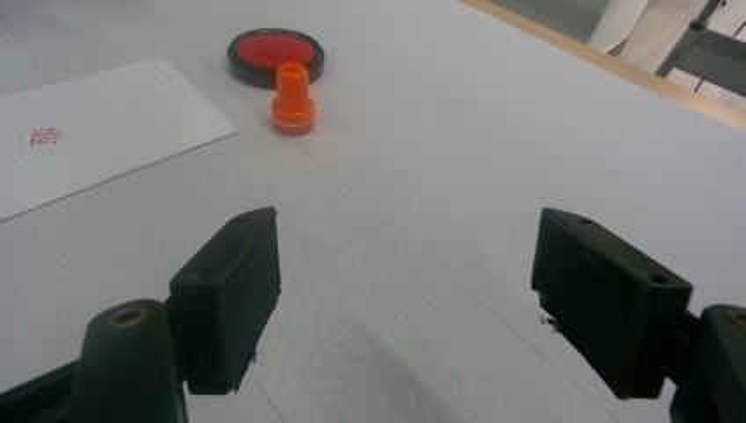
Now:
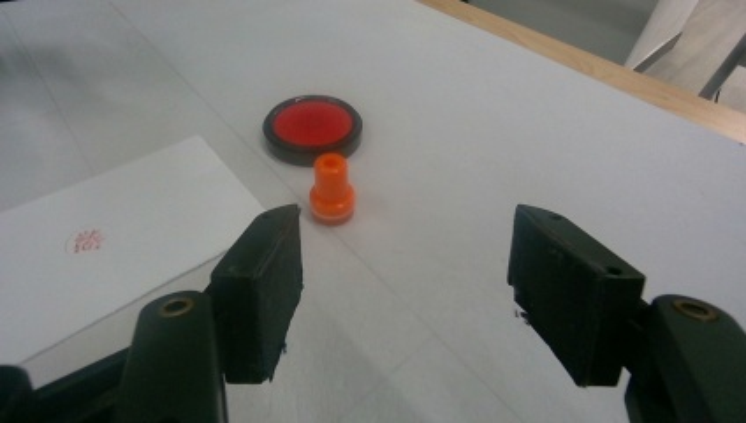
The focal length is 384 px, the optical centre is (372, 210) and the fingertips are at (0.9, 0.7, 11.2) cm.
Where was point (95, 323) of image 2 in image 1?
[53, 203]
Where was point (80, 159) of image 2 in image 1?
[34, 69]
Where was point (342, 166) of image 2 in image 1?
[303, 74]
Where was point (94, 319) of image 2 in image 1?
[51, 200]
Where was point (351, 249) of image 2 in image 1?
[310, 154]
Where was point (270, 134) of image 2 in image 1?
[234, 57]
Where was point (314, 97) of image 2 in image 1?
[278, 31]
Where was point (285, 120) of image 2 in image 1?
[249, 47]
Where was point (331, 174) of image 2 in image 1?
[293, 78]
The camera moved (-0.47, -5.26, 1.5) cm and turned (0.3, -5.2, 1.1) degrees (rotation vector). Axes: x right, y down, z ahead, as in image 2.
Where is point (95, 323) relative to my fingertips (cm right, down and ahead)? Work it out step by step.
Match in image 1: (53, 203)
Lens distortion: small
With the camera's turn undone = (53, 203) rotated by (-0.3, 5.2, -1.1) degrees = (108, 211)
Shift in y = 211 - 323 = -112 px
Pixels from centre = 211 - 210 = 1 px
Depth = (focal length * move down - pixels from centre * move ahead) / shift = (384 * (-5.26) - 1 * 1.5) / (-112) = (-2019.84 - 1.5) / (-112) = -2021.34 / (-112) = 18.0 cm
Right of the camera = (x - centre x) * depth / focal length = (95 - 372) * 18.0 / 384 = -13.0 cm
Down from the camera = (y - centre y) * depth / focal length = (323 - 210) * 18.0 / 384 = 5.3 cm
Offset = (right, down, depth) - fingertips = (-13.0, 5.3, 18.0) - (0.9, 0.7, 11.2) = (-13.9, 4.6, 6.8) cm
Between the fingers? no
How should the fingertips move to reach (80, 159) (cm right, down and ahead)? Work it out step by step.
Match in image 1: (34, 69)
Lens distortion: small
With the camera's turn undone = (34, 69) rotated by (-0.3, 5.2, -1.1) degrees = (90, 87)
Shift in y = 87 - 159 = -72 px
Pixels from centre = 87 - 210 = -123 px
Depth = (focal length * move down - pixels from centre * move ahead) / shift = (384 * (-5.26) - (-123) * 1.5) / (-72) = (-2019.84 - (-184.5)) / (-72) = -1835.34 / (-72) = 25.5 cm
Right of the camera: about -19.6 cm
Down from the camera: about -3.5 cm
Offset = (right, down, depth) - fingertips = (-19.6, -3.5, 25.5) - (0.9, 0.7, 11.2) = (-20.5, -4.2, 14.3) cm
Between the fingers? no
